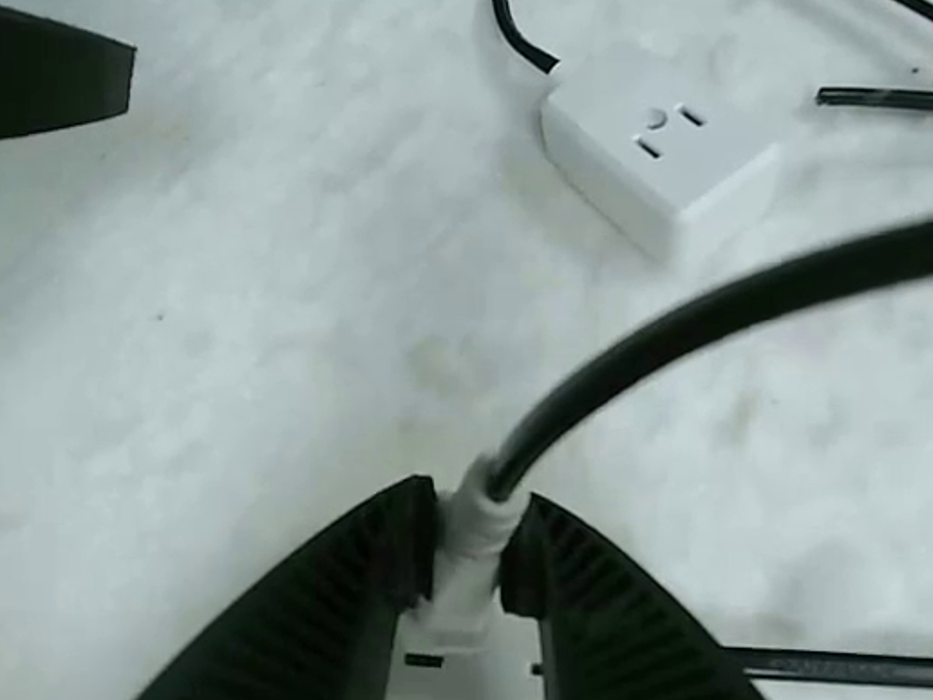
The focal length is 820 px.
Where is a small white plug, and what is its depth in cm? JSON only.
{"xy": [449, 623], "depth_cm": 13.5}
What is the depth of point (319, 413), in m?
0.185
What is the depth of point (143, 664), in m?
0.170
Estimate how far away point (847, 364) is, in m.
0.168
